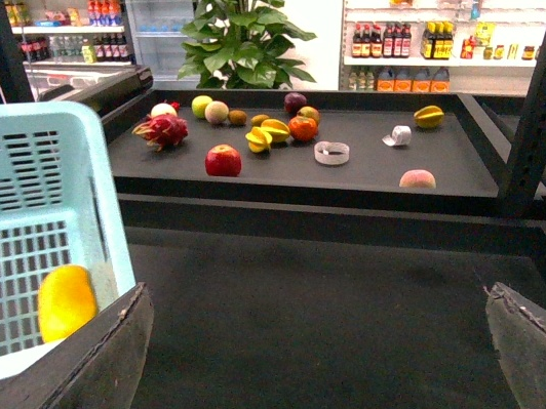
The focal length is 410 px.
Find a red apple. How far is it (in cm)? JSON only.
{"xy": [223, 158], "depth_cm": 105.2}
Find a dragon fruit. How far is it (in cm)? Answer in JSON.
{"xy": [161, 130], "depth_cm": 122.6}
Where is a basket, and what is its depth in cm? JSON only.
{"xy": [34, 209], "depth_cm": 55.7}
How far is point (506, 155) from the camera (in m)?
1.025
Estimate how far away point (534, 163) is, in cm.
73.6
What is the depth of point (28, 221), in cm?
55.8
